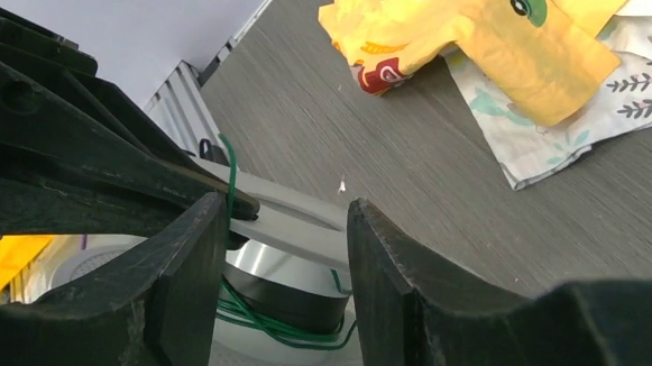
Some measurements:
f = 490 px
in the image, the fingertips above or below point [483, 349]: above
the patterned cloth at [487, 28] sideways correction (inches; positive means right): 5.9
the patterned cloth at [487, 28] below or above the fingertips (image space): above
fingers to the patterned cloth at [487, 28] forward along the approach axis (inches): 8.7
